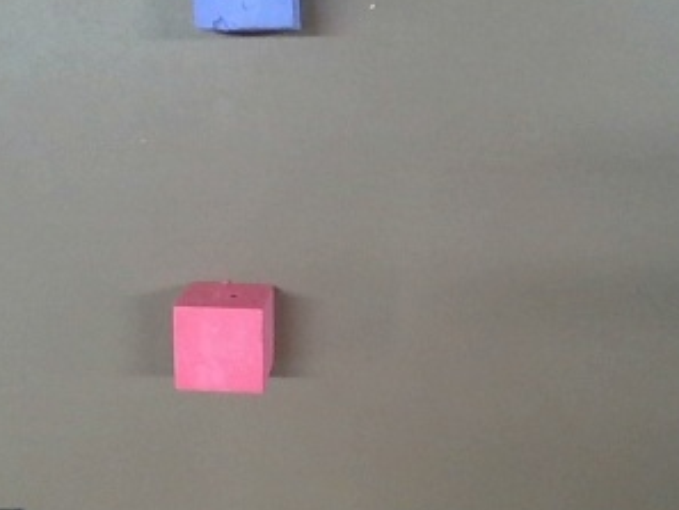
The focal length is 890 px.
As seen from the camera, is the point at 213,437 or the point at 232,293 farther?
the point at 213,437

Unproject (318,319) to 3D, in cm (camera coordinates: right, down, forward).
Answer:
(-1.5, 4.6, 64.1)

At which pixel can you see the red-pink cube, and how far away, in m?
(225, 339), 0.588 m

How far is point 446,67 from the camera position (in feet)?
1.970

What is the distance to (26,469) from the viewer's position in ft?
2.229

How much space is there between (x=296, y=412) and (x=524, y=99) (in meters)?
0.279

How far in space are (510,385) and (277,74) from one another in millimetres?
278

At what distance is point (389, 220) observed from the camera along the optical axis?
2.047 feet

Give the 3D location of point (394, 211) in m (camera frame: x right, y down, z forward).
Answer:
(0.039, -0.031, 0.622)

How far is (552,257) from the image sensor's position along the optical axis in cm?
62.4

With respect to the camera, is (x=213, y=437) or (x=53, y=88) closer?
(x=53, y=88)

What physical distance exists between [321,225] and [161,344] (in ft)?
0.486

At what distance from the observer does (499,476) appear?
0.661m

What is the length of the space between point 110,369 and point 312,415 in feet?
0.500

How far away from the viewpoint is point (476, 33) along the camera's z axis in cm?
59.5

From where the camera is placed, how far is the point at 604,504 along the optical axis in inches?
26.07

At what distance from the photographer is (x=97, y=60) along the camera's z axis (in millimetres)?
611
